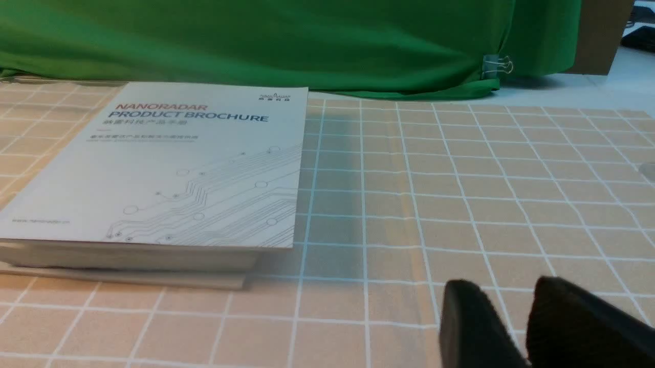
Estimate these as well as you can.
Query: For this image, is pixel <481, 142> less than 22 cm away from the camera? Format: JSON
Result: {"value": false}
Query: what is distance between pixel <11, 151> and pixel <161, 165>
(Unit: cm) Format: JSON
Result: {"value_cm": 21.4}
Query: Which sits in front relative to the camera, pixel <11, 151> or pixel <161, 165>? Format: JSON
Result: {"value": "pixel <161, 165>"}
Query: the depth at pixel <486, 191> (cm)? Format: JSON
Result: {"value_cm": 41.4}
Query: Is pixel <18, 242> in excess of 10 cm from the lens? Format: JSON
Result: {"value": true}
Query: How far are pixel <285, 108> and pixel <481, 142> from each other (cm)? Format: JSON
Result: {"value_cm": 20.9}
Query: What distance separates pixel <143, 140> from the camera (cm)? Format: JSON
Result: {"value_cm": 41.0}
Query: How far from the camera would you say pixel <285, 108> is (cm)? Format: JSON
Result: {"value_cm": 46.8}
